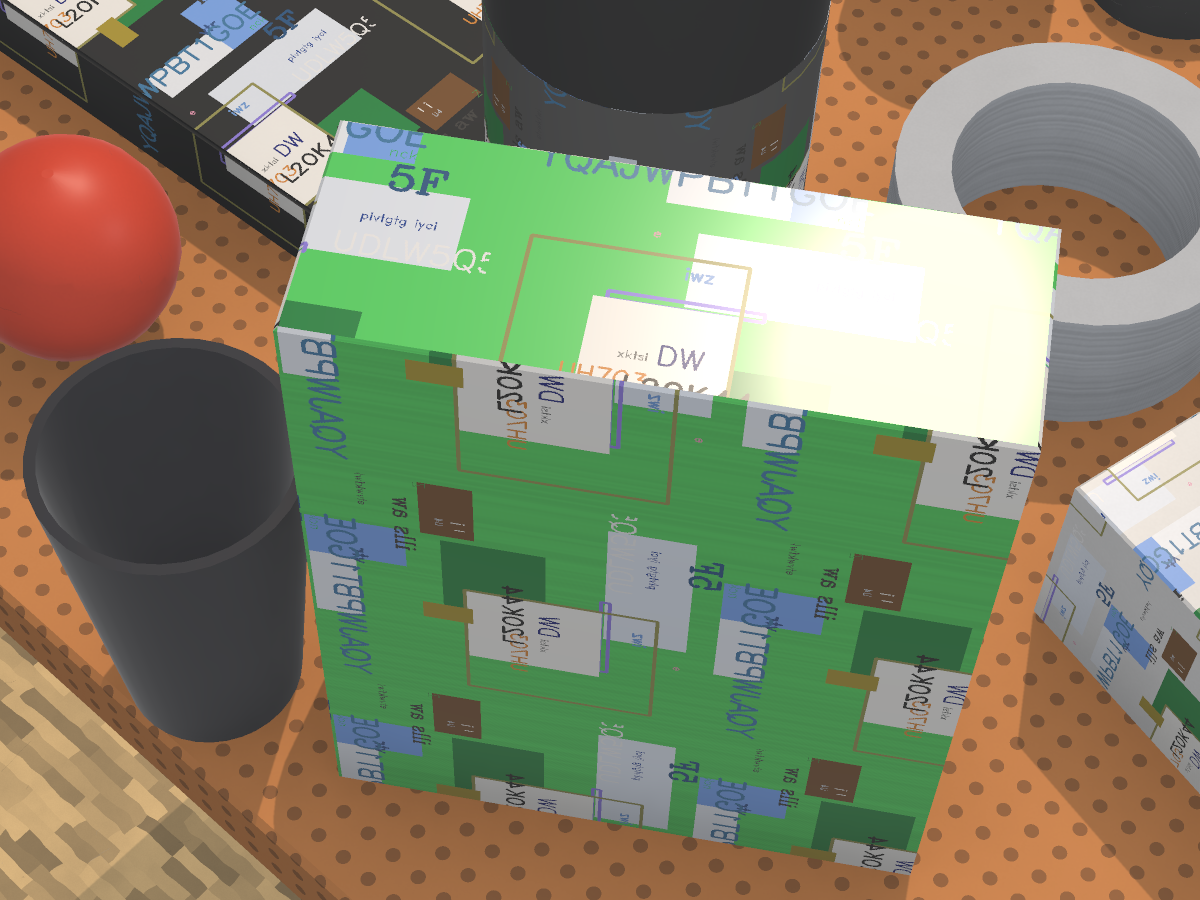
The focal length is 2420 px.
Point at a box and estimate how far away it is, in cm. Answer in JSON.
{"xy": [656, 484], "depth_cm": 51.0}
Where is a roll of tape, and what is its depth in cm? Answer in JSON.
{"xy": [1101, 152], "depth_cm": 76.0}
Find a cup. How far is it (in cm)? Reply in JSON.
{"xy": [177, 494], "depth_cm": 64.7}
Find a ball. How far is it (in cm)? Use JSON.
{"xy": [81, 247], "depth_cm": 68.1}
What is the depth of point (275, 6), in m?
0.775
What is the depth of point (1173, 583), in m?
0.619
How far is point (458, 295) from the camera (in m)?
0.494
